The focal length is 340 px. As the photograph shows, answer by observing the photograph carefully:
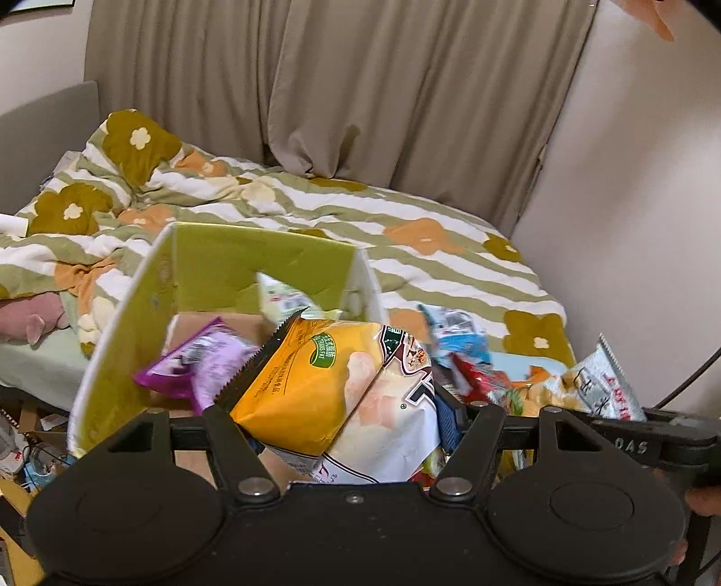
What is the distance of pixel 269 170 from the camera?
127.6cm

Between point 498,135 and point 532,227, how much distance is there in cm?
45.7

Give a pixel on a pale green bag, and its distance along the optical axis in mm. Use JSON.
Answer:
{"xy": [283, 297], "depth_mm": 374}

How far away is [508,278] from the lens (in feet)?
3.55

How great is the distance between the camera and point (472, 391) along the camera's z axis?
36.8 centimetres

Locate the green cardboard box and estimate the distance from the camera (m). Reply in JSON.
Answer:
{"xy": [216, 266], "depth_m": 0.399}

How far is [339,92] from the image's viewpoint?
111.5cm

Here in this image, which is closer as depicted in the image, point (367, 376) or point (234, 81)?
point (367, 376)

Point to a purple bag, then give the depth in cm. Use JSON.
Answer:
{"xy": [198, 361], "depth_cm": 28.9}

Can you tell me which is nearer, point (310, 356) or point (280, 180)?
point (310, 356)

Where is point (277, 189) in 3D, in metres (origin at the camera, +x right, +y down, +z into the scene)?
(-0.269, -0.427, 1.086)

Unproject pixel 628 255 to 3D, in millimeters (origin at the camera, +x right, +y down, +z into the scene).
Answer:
(926, -194, 846)

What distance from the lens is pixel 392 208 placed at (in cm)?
118.2

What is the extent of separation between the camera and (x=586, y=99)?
963 millimetres

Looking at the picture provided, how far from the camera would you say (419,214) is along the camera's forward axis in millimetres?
1202

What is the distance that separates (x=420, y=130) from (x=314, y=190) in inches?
23.08

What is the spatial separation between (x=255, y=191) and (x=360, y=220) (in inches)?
14.67

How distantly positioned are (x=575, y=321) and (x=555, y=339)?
324 millimetres

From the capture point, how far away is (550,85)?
106.2 centimetres

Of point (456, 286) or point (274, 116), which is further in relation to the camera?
point (274, 116)
